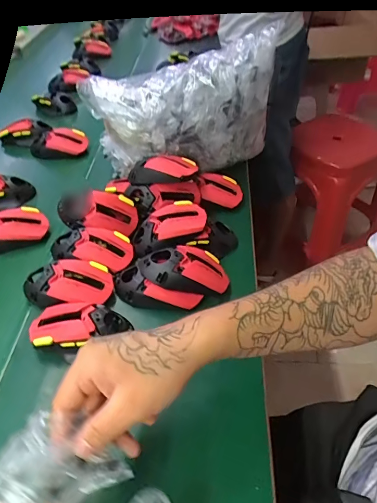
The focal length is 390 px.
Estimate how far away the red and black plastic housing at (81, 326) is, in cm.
47.9
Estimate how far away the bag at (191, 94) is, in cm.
64.8
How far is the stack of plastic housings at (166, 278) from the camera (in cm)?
51.9
